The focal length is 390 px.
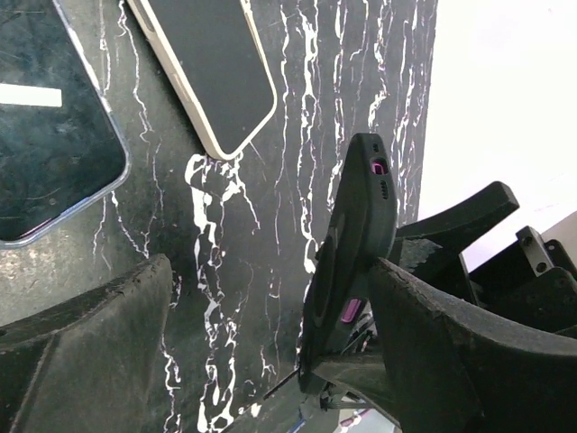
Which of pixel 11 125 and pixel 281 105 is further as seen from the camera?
pixel 281 105

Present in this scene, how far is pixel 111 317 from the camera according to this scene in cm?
9.4

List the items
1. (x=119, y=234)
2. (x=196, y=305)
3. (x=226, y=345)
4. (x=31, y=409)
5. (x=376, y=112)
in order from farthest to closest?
(x=376, y=112) → (x=226, y=345) → (x=196, y=305) → (x=119, y=234) → (x=31, y=409)

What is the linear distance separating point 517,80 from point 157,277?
0.680 metres

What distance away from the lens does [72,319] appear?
0.083 m

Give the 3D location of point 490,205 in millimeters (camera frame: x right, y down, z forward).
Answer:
(119, -7, 232)

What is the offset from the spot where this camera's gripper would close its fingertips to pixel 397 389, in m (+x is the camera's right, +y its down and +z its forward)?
(0.040, 0.033, -0.032)

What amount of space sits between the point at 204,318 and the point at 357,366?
121 millimetres

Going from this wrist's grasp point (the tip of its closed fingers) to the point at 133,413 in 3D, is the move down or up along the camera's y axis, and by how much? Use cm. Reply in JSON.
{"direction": "down", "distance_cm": 3.8}

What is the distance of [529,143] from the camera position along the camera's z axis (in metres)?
0.627

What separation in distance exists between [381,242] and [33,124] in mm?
147

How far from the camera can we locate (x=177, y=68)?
20.6 cm

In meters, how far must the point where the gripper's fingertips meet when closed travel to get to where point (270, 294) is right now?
0.192

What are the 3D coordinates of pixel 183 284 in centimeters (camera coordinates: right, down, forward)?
(-6.8, 4.4, 24.8)

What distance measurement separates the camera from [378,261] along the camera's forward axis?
142 millimetres

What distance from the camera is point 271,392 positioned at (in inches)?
14.26

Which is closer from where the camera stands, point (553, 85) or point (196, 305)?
point (196, 305)

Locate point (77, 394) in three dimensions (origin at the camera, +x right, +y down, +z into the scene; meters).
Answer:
(-0.044, 0.037, 0.078)

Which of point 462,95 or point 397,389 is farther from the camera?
point 462,95

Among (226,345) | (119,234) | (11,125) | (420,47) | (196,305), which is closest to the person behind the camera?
(11,125)

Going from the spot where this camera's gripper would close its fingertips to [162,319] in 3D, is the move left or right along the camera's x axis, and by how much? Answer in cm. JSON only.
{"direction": "left", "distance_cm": 3.8}

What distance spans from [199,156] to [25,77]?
109mm

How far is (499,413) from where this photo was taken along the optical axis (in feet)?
0.216

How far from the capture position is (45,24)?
6.03 inches

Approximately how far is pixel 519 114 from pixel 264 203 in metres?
0.523

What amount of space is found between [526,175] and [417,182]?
167 millimetres

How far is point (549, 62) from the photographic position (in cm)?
59.9
